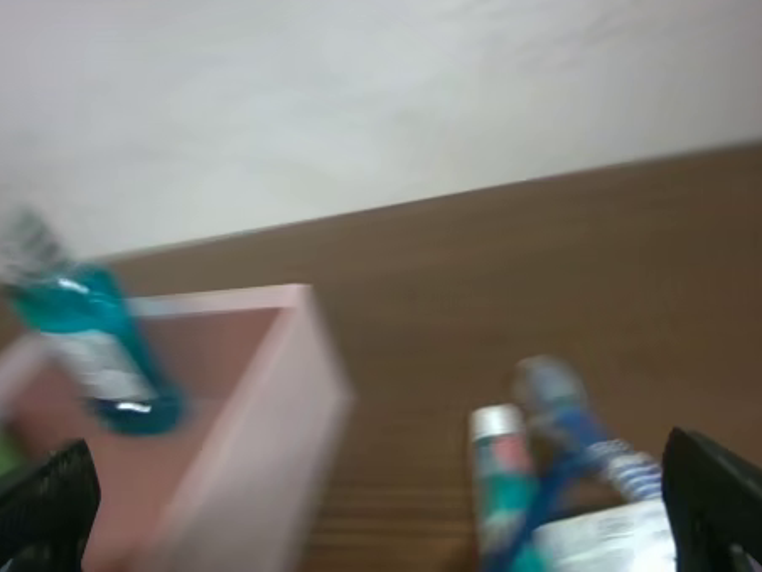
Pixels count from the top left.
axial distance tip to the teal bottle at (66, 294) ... 21.4 cm
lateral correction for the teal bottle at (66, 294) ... left
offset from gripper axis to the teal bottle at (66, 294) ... 17.5 cm to the left, 7.8 cm down
